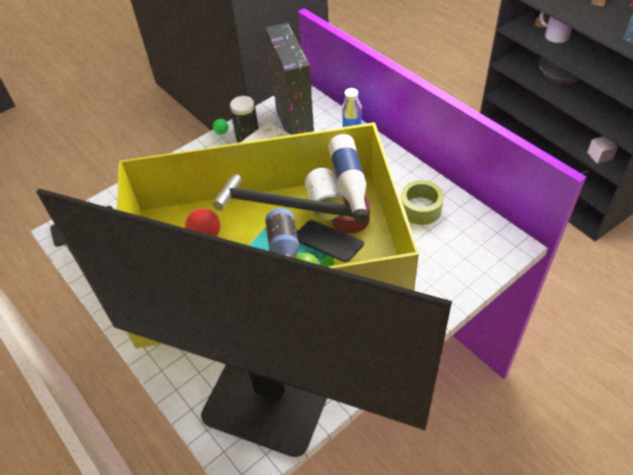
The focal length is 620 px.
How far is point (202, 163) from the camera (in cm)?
147.9
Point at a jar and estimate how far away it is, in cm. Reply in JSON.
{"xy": [243, 118], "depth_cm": 161.8}
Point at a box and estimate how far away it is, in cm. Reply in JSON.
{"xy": [290, 80], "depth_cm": 149.0}
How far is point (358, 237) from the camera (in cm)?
147.3
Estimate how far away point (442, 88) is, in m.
2.851
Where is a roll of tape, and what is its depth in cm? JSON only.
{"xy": [422, 192], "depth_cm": 153.2}
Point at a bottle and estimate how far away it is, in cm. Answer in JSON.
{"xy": [349, 174], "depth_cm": 136.0}
